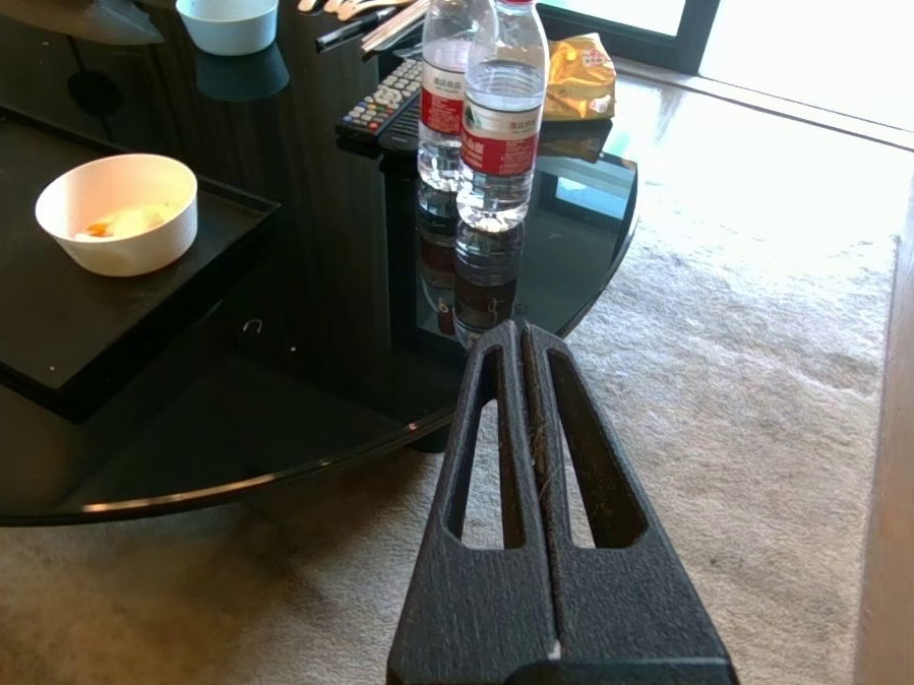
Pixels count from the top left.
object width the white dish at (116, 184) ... 12.1 centimetres
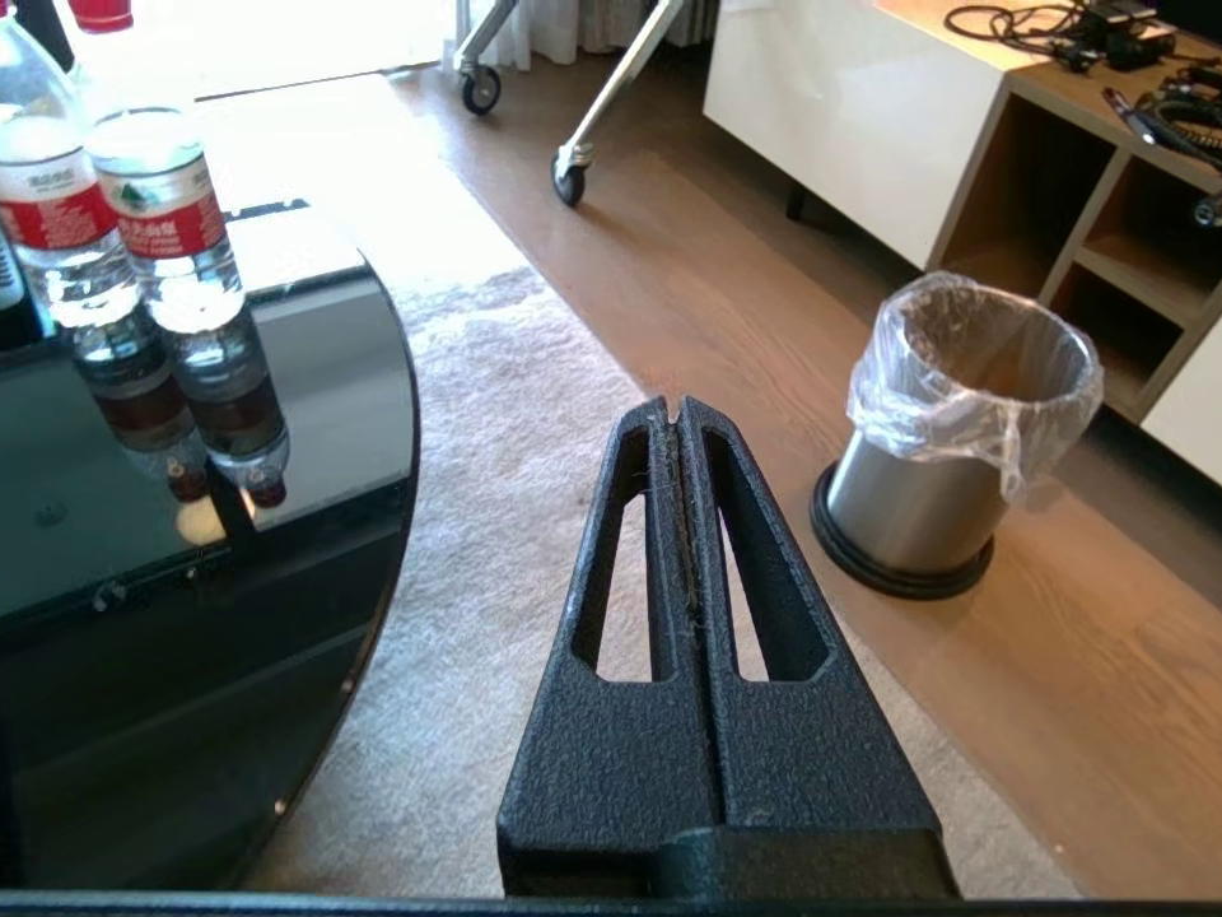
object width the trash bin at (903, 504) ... 18.9 centimetres
